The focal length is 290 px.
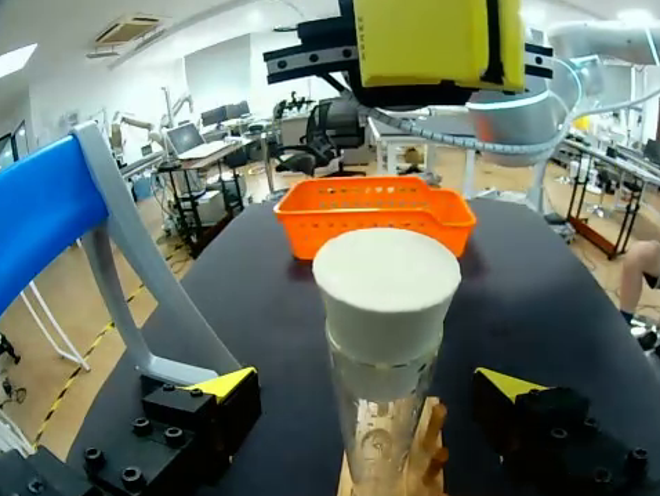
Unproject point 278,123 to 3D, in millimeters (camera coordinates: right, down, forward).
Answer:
(-462, -1063, 2334)

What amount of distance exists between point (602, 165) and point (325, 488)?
12.969ft

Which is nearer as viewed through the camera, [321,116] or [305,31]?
[305,31]

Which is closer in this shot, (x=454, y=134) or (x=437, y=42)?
(x=437, y=42)

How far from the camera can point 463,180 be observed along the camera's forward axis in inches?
119.10

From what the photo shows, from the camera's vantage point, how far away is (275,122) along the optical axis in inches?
90.58

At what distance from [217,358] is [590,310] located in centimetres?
45.2

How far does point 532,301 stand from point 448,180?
3.031 m

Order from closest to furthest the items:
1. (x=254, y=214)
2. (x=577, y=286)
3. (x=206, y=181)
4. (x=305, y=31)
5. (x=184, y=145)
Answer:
1. (x=305, y=31)
2. (x=577, y=286)
3. (x=254, y=214)
4. (x=184, y=145)
5. (x=206, y=181)

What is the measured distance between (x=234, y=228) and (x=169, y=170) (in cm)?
145.4

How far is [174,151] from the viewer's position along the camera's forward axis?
70.97 inches

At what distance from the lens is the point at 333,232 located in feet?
1.371

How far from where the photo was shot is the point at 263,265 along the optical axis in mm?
462

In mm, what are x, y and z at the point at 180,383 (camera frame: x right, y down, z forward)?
(-164, 140, 260)

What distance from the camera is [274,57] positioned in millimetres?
119

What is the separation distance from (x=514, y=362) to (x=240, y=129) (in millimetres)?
5290

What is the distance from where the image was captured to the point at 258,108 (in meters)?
4.981

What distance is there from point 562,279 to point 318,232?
38.1 centimetres

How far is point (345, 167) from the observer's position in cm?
367.7

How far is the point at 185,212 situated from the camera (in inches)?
80.54

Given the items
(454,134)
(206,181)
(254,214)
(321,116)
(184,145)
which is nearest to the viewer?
(254,214)

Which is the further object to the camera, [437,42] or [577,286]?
[577,286]

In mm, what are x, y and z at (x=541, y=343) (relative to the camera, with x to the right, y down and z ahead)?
(237, 106, 255)
